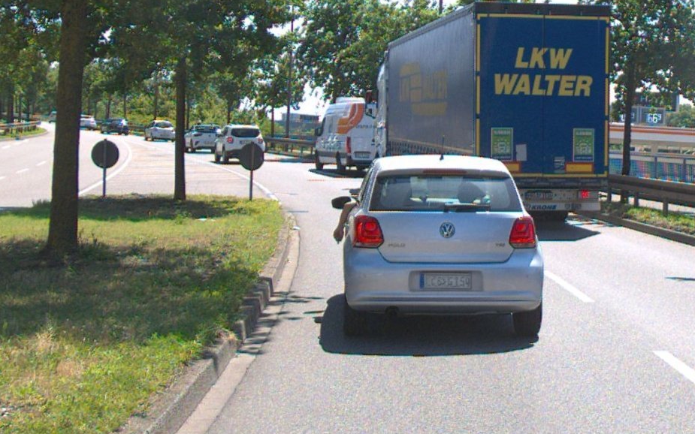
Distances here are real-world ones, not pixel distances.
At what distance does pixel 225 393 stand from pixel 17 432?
6.39 ft

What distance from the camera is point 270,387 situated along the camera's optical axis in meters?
7.89

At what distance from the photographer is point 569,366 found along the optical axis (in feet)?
29.3

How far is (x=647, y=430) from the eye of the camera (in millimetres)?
6653

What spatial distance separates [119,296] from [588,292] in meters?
5.00

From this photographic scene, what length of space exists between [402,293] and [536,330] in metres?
1.20

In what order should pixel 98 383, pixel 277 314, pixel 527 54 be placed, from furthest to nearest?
pixel 527 54 > pixel 277 314 > pixel 98 383

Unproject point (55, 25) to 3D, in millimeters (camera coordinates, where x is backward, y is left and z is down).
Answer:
(-17520, 4110, -2592)

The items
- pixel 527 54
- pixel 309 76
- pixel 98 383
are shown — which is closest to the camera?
pixel 98 383

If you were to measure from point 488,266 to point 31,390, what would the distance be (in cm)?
381

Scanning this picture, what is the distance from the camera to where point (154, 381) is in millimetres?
7124

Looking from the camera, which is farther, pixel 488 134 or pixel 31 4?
pixel 488 134

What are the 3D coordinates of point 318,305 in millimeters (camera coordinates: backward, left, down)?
(-11903, 277, 810)

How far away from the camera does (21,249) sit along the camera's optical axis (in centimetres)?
1595

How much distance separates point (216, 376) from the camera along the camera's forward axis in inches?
313

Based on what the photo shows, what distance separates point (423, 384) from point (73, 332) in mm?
2561

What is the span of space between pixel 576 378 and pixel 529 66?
560 inches

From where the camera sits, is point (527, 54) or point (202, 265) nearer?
point (202, 265)

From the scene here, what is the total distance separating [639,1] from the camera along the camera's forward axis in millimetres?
27989

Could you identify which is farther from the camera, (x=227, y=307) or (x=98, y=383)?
(x=227, y=307)

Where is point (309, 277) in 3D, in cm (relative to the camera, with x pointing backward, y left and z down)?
(-1435, 44, 67)

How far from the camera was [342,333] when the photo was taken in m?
10.2

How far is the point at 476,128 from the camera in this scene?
21.9 m
